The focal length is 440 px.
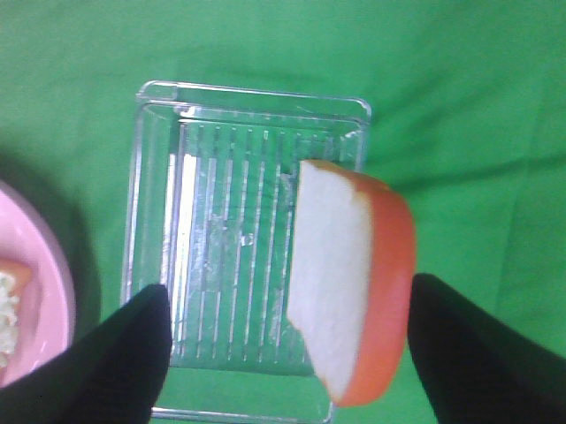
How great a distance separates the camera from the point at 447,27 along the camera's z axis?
0.293m

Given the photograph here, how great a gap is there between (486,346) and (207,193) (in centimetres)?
24.2

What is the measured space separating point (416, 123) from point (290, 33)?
0.104 meters

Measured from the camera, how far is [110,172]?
304 mm

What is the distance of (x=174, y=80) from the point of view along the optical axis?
0.978 feet

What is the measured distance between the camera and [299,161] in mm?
302

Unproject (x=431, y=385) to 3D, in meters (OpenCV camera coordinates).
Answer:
(0.036, 0.046, 0.107)

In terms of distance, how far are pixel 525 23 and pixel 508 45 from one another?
17 mm

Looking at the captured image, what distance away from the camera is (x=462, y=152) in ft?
0.988

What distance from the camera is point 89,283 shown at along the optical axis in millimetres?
311

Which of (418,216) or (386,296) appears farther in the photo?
(418,216)

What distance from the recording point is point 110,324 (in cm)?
9.4

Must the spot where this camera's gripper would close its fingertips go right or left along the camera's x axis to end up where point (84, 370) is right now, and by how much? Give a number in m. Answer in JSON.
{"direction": "left", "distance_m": 0.034}

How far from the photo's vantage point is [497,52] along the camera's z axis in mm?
295

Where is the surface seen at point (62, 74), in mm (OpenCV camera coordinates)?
(-147, -81, 298)

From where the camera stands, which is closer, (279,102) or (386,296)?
(386,296)

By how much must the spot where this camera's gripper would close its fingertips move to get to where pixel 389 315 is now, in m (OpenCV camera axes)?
(0.041, 0.015, 0.050)

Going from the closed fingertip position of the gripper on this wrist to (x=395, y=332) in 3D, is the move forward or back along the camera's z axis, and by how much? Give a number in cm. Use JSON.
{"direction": "forward", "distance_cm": 5.2}

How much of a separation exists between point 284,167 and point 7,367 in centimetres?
23.6

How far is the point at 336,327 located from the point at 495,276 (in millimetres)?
167

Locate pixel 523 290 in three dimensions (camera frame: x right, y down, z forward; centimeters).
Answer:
(16.6, 6.5, 31.0)

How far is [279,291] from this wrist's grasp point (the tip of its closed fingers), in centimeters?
19.3

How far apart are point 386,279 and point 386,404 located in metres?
0.195

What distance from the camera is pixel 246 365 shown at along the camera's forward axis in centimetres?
31.6

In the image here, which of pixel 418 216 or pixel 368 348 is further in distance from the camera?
pixel 418 216
